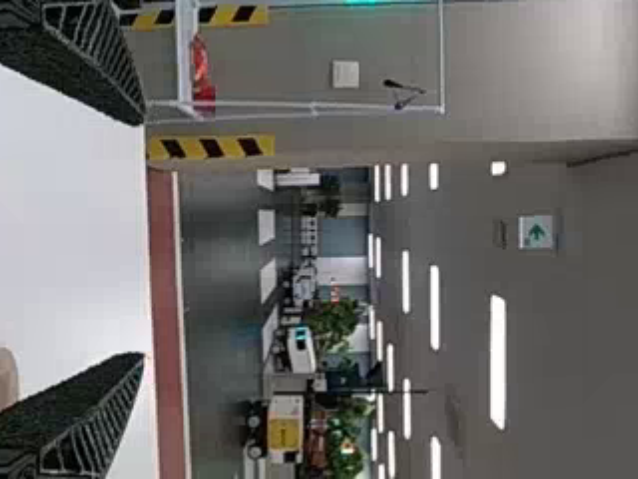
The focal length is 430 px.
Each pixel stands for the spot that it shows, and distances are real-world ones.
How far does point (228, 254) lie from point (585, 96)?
3.574 m

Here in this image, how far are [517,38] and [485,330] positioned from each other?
3.270 meters

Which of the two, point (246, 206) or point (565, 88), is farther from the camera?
point (246, 206)

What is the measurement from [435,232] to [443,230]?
0.422m

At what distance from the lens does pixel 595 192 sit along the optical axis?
263.3 cm

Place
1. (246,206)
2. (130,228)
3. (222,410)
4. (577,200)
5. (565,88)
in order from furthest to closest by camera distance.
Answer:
(246,206) → (222,410) → (577,200) → (565,88) → (130,228)

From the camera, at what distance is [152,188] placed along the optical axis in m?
2.679

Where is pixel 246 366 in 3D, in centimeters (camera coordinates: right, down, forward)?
(-91.2, 158.8, 541.9)

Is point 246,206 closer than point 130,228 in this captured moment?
No

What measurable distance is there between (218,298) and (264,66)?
2625 mm

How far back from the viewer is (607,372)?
8.385ft

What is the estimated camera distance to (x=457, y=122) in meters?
2.076

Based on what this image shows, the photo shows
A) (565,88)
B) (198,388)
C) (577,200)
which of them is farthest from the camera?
(198,388)

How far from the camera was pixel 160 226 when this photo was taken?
9.131 ft

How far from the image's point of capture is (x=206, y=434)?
11.992 feet

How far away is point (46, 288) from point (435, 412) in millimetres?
7181

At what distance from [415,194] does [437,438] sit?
13.385 feet

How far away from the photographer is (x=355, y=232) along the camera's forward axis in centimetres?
1162.8

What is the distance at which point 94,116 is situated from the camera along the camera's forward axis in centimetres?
46.3

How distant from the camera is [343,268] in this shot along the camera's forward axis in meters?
11.638

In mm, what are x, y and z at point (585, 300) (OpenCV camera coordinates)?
(1713, 392, 2759)

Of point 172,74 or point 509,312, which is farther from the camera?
point 509,312

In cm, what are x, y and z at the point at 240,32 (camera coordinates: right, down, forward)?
(-38.3, -100.5, 208.8)
